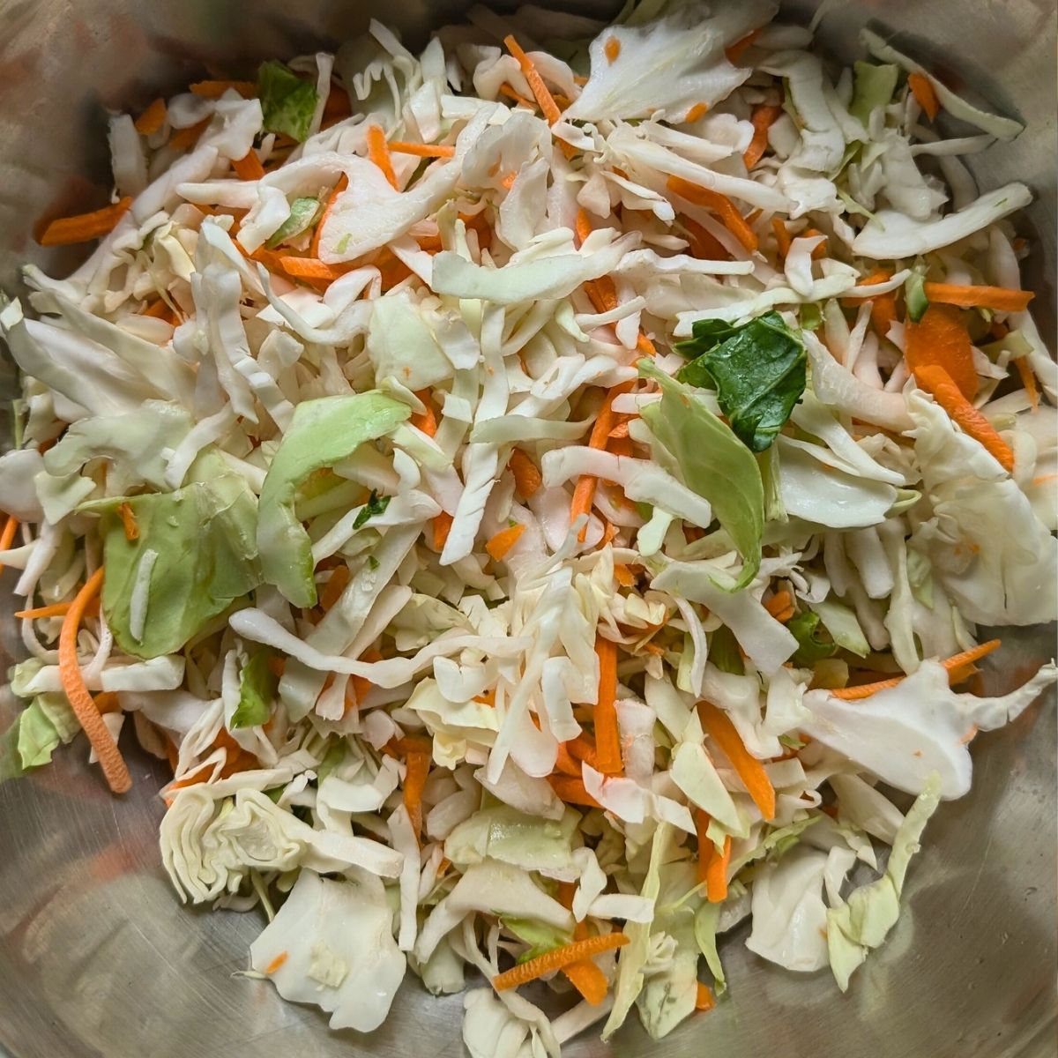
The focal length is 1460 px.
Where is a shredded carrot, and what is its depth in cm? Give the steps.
Pixel: (83, 695)
Edge pixels: (74, 598), (115, 793)
Apparent size = sqrt((115 - 74)**2 + (793 - 598)**2) = 199 px
Actual size ~ 4.0 cm
Distance = focal length * actual size / apparent size = 1460 * 4.0 / 199 = 29.3 cm
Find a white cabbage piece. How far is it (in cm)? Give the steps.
Pixel: (334, 948)
Edge pixels: (298, 876), (375, 1026)
Apparent size = sqrt((375 - 298)**2 + (1026 - 876)**2) = 169 px
Actual size ~ 3.5 cm
Distance = focal length * actual size / apparent size = 1460 * 3.5 / 169 = 30.2 cm
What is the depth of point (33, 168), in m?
0.30
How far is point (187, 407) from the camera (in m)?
0.30
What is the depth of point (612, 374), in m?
0.29
